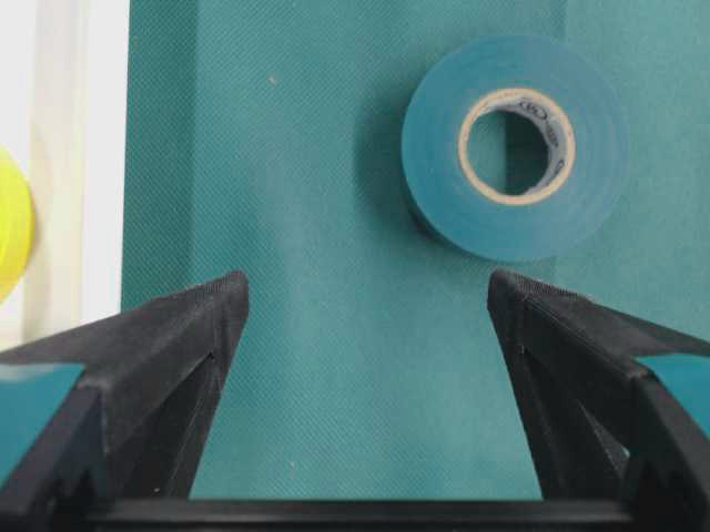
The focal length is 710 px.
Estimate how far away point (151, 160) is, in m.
0.228
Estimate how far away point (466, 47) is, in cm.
21.6
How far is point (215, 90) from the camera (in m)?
0.230
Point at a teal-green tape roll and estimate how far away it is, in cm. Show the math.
Location: (534, 78)
Opposite edges: (402, 149), (628, 149)
Size in pixels = 628 - 402 = 226 px
True size: about 7.1 cm
Depth = focal length * true size / size in pixels = 710 * 7.1 / 226 = 22.3 cm
